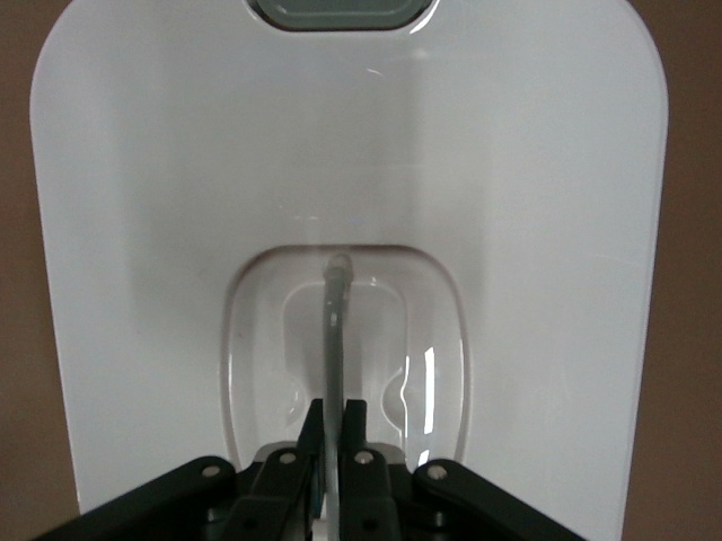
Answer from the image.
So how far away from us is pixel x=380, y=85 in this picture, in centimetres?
17.6
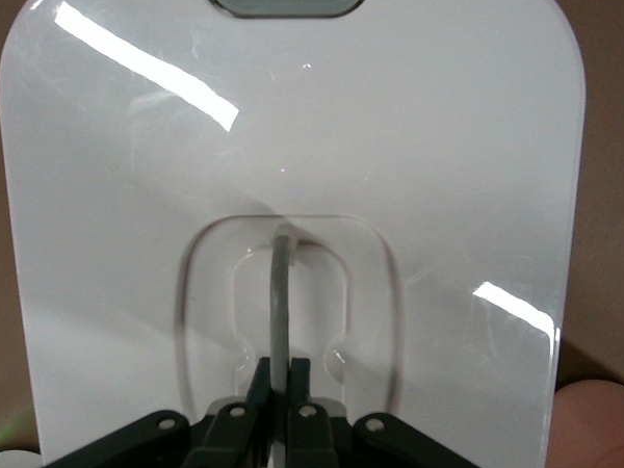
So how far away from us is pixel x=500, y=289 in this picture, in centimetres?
16.3
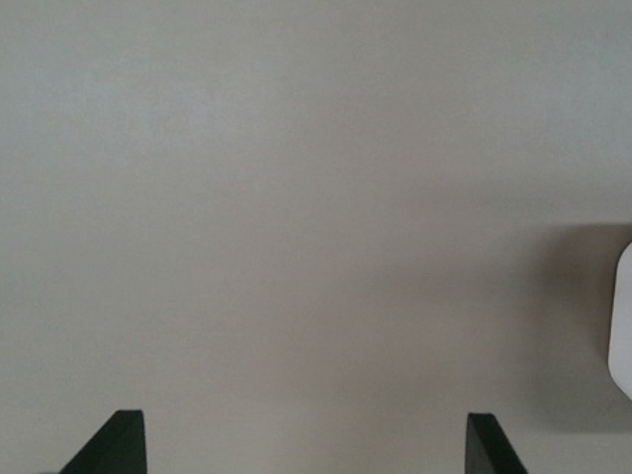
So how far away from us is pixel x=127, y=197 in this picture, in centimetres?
61.0
